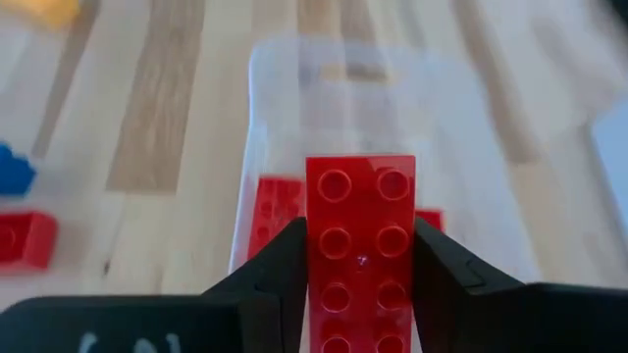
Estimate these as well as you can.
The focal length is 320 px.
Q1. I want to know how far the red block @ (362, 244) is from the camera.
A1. 0.091 m

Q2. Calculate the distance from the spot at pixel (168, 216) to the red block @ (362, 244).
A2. 0.164 m

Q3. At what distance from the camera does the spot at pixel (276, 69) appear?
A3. 0.280 m

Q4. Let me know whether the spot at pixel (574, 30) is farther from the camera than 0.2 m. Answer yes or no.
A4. yes

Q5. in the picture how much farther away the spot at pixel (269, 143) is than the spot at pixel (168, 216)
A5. 0.035 m

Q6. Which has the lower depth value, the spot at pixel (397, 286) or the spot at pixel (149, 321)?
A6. the spot at pixel (149, 321)

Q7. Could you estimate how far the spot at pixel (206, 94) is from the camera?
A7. 0.258 m

